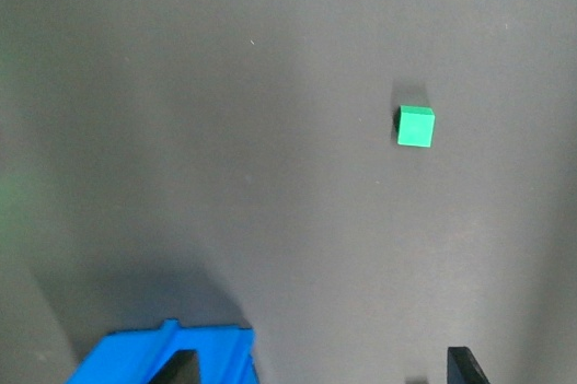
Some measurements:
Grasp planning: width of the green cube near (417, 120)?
About 3.7 cm
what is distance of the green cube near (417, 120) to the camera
About 45.2 cm
